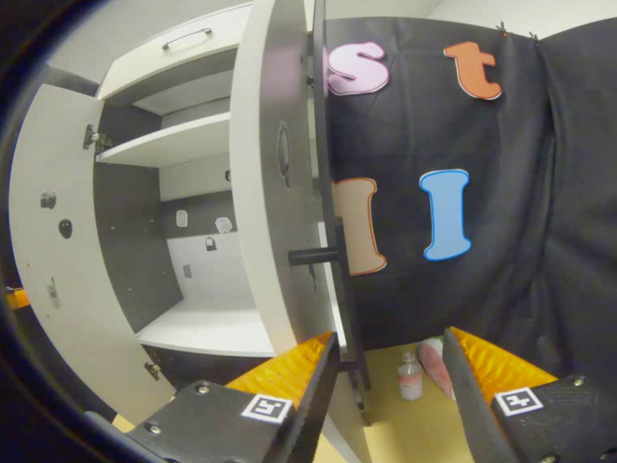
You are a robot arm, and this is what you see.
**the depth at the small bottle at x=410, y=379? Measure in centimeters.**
55

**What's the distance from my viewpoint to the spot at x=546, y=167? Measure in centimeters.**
53

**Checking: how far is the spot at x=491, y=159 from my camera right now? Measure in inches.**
24

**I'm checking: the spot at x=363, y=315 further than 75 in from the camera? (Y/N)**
N.

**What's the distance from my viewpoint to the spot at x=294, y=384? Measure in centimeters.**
9

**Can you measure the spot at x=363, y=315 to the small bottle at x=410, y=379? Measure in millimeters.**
284

